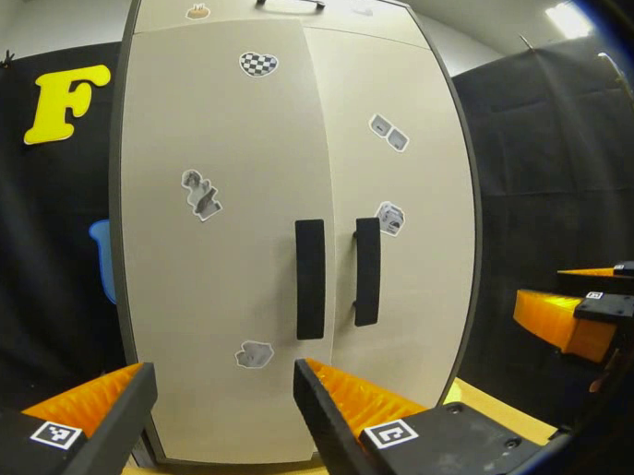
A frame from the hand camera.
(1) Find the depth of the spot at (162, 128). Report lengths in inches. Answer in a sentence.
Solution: Seen from the camera, the spot at (162, 128) lies at a depth of 10.4 inches.
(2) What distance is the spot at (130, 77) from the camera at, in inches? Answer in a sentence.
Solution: Measured from the camera, the spot at (130, 77) is 9.9 inches away.
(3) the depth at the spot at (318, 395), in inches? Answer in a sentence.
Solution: The range from the camera to the spot at (318, 395) is 4.4 inches.
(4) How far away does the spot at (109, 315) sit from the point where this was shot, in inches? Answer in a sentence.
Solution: Relative to the camera, the spot at (109, 315) sits at a depth of 25.3 inches.
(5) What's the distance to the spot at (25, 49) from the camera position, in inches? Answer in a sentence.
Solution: The spot at (25, 49) lies at roughly 17.6 inches from the camera.
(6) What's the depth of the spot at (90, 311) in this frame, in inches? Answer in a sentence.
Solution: The spot at (90, 311) appears at a camera distance of 24.3 inches.
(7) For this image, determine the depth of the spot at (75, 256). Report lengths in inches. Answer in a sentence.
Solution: The spot at (75, 256) is at a depth of 23.7 inches.
